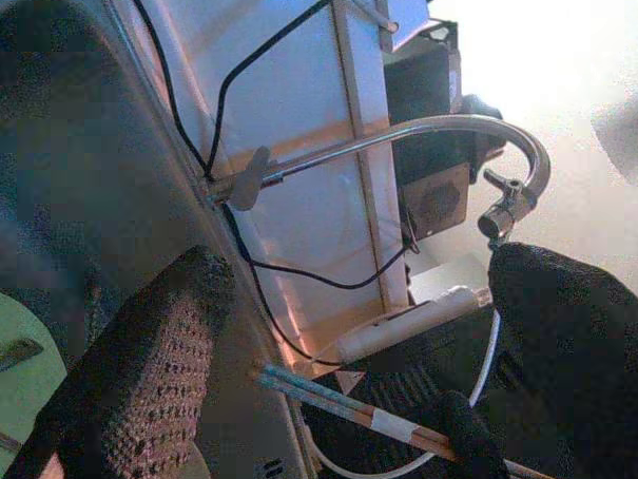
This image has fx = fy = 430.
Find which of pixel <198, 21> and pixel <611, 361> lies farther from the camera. pixel <198, 21>
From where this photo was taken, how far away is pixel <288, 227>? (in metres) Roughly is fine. 0.60
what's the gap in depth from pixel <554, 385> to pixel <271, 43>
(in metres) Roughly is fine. 0.35
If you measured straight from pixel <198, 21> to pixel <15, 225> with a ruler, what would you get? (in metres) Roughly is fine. 0.24
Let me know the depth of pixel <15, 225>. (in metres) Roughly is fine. 0.35
